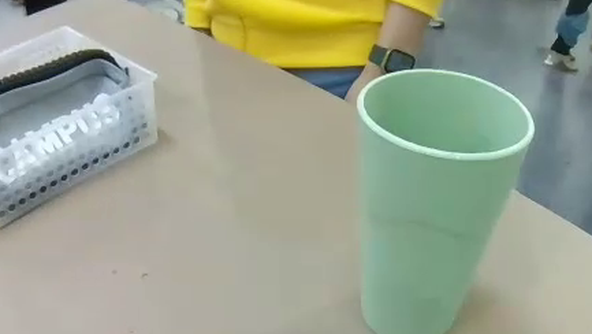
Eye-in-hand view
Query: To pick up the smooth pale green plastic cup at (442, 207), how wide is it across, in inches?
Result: 3.0
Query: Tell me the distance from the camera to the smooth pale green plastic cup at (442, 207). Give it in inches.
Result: 9.1
